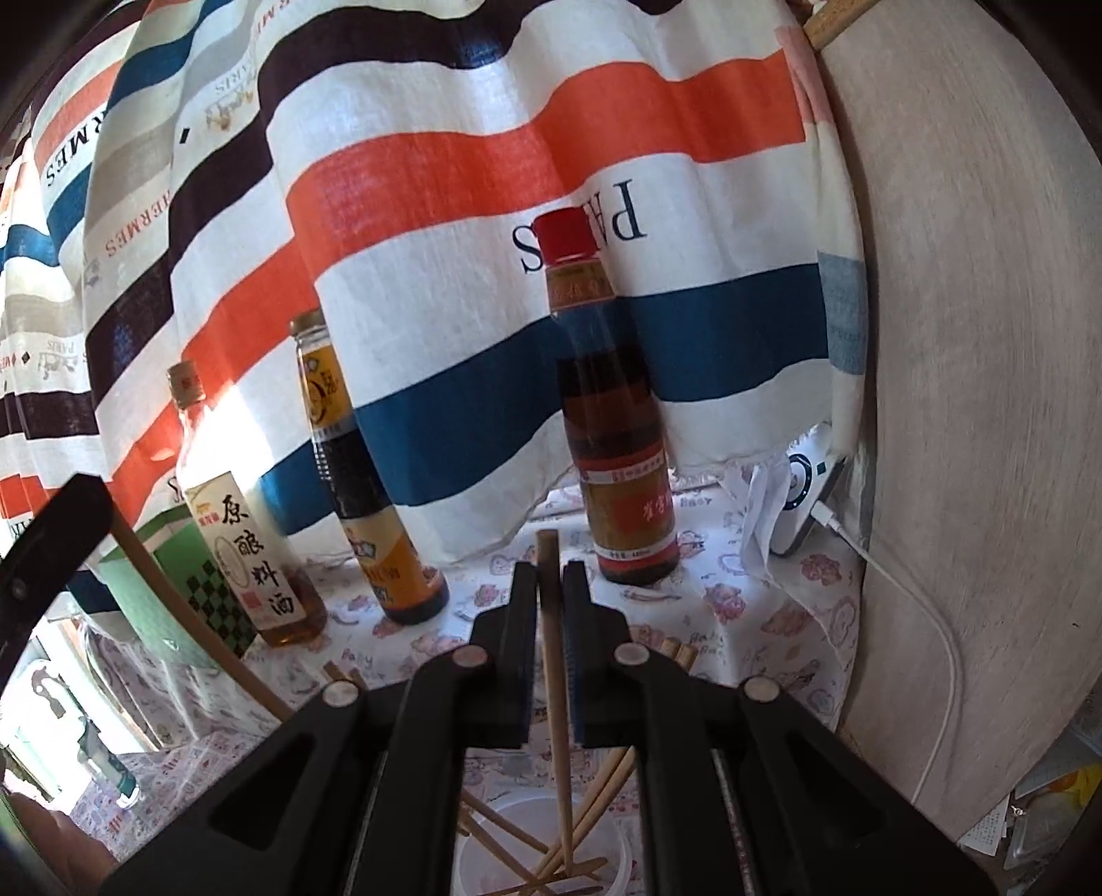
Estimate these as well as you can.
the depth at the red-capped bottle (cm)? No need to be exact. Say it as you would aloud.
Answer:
twenty-six centimetres
